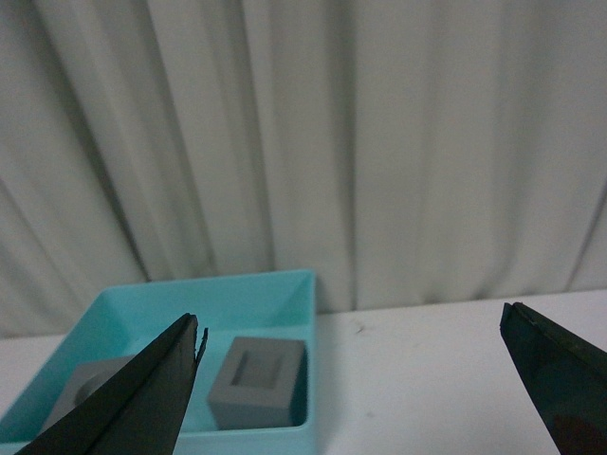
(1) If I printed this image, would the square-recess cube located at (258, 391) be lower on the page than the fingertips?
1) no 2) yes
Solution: 2)
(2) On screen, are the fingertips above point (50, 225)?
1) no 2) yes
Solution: 1)
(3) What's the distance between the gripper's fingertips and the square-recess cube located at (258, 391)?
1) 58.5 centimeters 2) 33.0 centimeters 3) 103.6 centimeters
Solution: 2)
